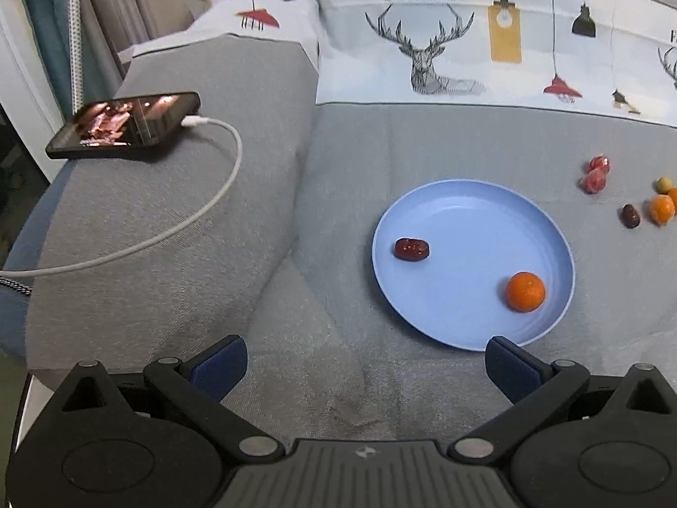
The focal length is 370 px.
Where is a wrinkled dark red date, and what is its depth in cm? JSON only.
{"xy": [408, 248], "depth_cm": 34.2}
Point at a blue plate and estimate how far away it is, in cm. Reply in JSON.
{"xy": [485, 233], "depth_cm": 36.5}
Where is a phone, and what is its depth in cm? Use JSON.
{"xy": [120, 128], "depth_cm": 23.8}
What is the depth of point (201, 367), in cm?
10.1
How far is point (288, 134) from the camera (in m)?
0.328
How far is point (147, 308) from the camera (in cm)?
18.1
